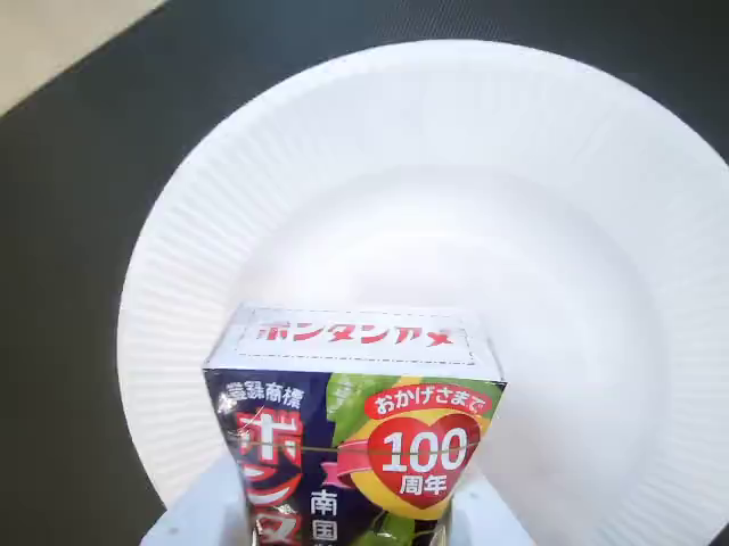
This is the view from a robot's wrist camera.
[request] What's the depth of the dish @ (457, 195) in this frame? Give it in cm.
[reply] 13.4 cm
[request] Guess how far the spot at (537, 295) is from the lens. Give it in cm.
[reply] 13.6 cm
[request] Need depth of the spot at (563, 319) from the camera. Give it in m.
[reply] 0.137 m
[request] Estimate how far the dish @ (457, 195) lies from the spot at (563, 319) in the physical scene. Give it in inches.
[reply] 2.2 in
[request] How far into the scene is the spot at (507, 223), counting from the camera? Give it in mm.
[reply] 134 mm
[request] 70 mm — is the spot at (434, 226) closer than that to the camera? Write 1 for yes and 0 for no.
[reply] 0
